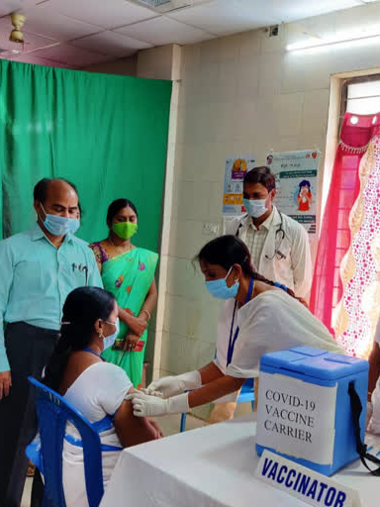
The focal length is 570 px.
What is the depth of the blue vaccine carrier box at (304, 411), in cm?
125.2
